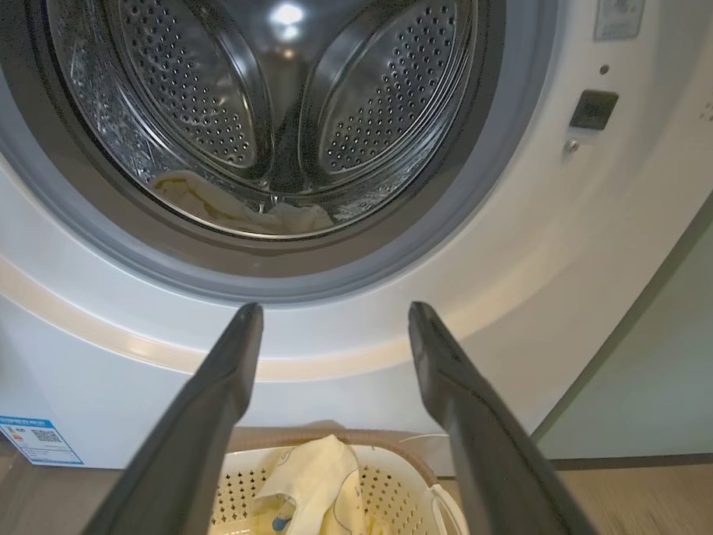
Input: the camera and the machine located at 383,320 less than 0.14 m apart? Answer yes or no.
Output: No
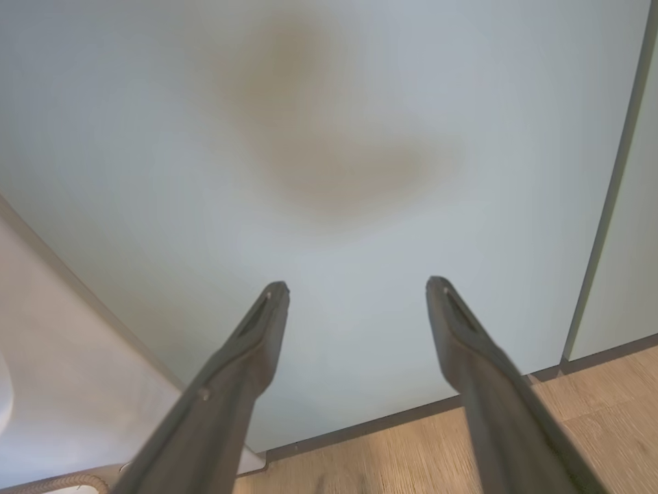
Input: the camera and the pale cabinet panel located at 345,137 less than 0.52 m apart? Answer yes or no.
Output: Yes
